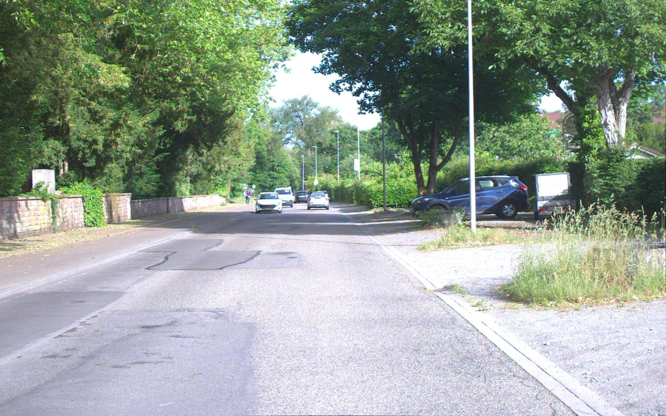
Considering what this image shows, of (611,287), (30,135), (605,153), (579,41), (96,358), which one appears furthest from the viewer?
(605,153)

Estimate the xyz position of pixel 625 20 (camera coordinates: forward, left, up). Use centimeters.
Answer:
(3060, -760, 469)

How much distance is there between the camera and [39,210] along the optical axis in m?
38.5

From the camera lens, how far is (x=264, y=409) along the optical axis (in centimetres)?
808

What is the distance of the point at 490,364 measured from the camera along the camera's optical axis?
1021 cm

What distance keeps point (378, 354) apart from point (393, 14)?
1466 inches

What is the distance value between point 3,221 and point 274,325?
22799mm

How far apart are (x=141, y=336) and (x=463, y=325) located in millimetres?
3538

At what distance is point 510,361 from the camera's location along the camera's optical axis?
10.4 m

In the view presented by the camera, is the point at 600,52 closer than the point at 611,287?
No

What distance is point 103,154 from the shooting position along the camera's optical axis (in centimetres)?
4933

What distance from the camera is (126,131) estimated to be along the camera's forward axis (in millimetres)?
48705

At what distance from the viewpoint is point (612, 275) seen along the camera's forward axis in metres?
14.7

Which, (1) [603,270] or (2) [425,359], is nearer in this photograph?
(2) [425,359]

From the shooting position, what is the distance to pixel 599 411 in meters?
8.07

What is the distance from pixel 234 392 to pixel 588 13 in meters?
24.2

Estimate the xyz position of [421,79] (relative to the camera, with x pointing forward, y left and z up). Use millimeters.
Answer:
(61858, -4712, 6418)

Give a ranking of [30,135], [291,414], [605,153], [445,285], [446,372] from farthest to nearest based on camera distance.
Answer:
[605,153]
[30,135]
[445,285]
[446,372]
[291,414]

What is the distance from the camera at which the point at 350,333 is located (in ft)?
40.2

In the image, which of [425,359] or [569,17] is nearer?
[425,359]

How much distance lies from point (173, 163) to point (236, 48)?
38.9ft

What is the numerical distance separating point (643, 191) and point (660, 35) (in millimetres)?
5424

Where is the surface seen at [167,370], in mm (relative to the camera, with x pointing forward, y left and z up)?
(9616, 1323, -1342)
